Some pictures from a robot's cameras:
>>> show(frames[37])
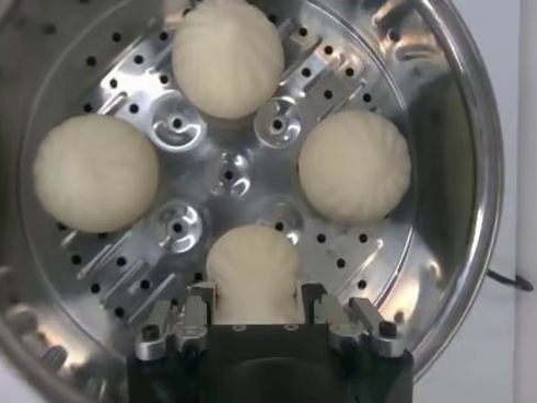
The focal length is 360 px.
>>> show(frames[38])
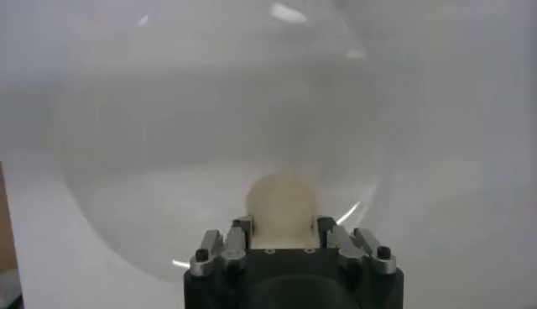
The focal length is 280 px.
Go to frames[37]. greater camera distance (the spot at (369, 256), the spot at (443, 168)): the spot at (369, 256)
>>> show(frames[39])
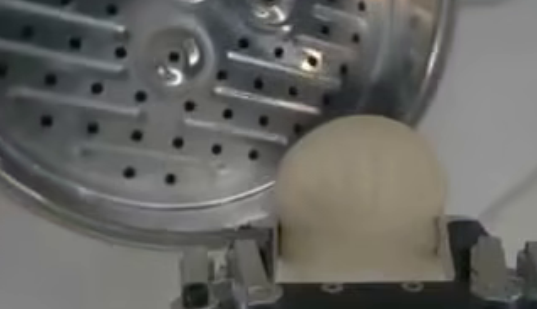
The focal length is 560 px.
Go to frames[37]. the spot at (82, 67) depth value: 22.9 cm
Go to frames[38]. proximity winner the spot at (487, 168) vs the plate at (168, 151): the plate at (168, 151)
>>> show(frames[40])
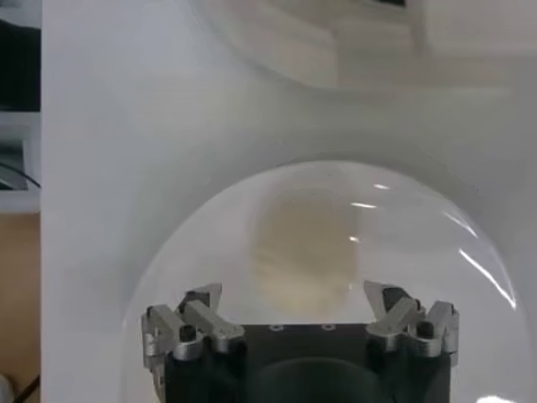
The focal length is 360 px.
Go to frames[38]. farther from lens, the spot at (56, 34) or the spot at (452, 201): the spot at (452, 201)
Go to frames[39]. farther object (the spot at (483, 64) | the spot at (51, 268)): the spot at (483, 64)
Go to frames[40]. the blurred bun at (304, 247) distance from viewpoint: 28.8 cm
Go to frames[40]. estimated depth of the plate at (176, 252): 27.3 cm
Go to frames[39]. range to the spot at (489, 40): 60.0 cm
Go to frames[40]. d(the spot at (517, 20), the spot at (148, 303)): 37.9 cm
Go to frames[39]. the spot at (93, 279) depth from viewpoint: 47.4 cm
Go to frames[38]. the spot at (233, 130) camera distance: 27.9 cm
